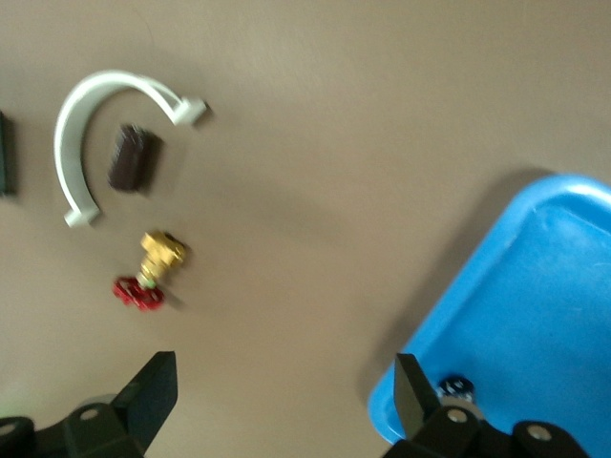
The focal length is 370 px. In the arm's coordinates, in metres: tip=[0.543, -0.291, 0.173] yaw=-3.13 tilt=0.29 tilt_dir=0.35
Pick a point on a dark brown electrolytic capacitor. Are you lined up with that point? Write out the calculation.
Dark brown electrolytic capacitor: pixel (135, 140)
Going straight down, the gripper lands at: (350, 267)
Error right in the picture ≈ -0.198 m
Error up in the picture ≈ 0.117 m
Picture right, in the arm's axes = (cos(yaw), sin(yaw)) = (cos(-3.13), sin(-3.13)) = (-1.000, -0.012)
Picture up, in the arm's axes = (-sin(yaw), cos(yaw)) = (0.012, -1.000)
Move = error right · picture right + error up · picture up = -0.198 · (-1.000, -0.012) + 0.117 · (0.012, -1.000) = (0.199, -0.115) m
Target = tip + move = (0.543, -0.291) + (0.199, -0.115) = (0.742, -0.406) m
Distance to move = √(0.199² + (-0.115)²) = 0.230 m
Lined up (within 0.02 m)? 0.230 ≥ 0.02, so no
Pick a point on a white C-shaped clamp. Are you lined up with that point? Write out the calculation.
White C-shaped clamp: pixel (98, 86)
Going straight down, the gripper lands at: (350, 267)
Error right in the picture ≈ -0.236 m
Error up in the picture ≈ 0.169 m
Picture right, in the arm's axes = (cos(yaw), sin(yaw)) = (cos(-3.13), sin(-3.13)) = (-1.000, -0.012)
Picture up, in the arm's axes = (-sin(yaw), cos(yaw)) = (0.012, -1.000)
Move = error right · picture right + error up · picture up = -0.236 · (-1.000, -0.012) + 0.169 · (0.012, -1.000) = (0.238, -0.166) m
Target = tip + move = (0.543, -0.291) + (0.238, -0.166) = (0.781, -0.457) m
Distance to move = √(0.238² + (-0.166)²) = 0.290 m
Lined up (within 0.02 m)? 0.290 ≥ 0.02, so no
